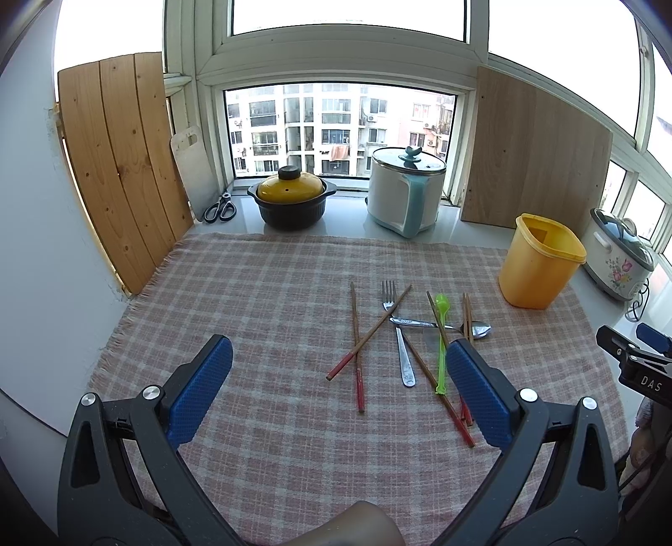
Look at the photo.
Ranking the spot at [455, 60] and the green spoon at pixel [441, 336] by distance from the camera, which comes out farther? The spot at [455, 60]
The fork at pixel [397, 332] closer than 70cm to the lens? Yes
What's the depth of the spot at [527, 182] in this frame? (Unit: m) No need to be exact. 0.53m
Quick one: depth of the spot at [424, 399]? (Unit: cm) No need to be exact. 28cm
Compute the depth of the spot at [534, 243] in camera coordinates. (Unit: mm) 312mm
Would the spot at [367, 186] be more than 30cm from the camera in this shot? Yes
